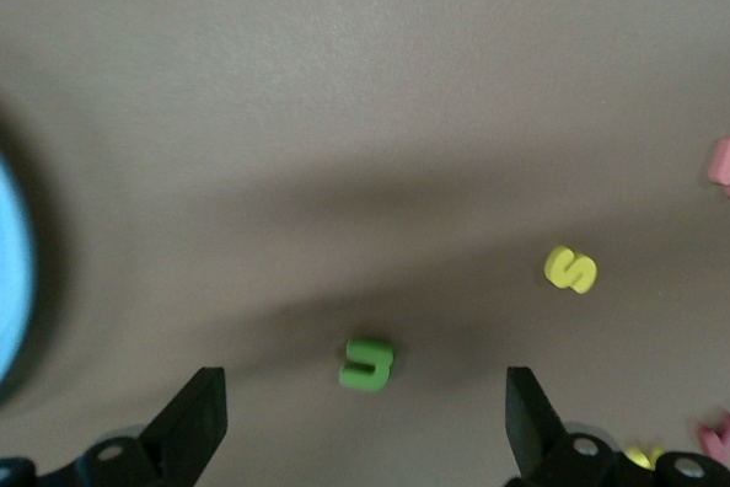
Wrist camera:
To get the tool pointing straight at the round mid-blue plate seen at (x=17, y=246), which way do I go and by how much? No need to be exact. Left by 6 inches; up by 2 inches
How far ahead of the fingertips, in the direction they point, is the round mid-blue plate? No need to be exact. 1 inch
